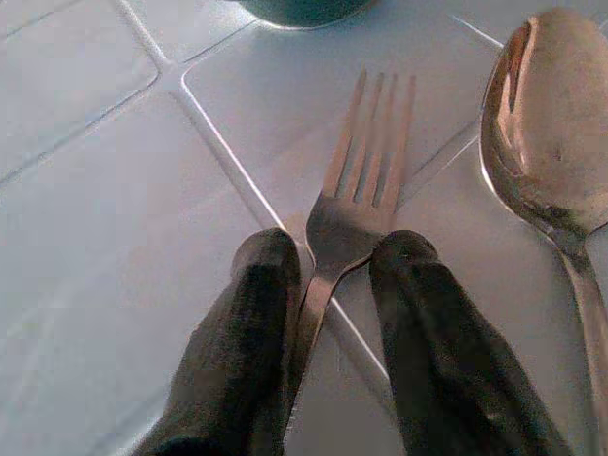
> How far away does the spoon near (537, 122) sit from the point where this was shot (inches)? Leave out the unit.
4.3
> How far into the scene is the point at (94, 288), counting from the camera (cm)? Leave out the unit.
11.2
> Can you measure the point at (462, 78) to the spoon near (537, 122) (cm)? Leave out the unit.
3.6
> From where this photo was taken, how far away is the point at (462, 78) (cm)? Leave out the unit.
13.4
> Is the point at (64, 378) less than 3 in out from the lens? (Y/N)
N
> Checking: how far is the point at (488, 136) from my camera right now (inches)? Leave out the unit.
4.5
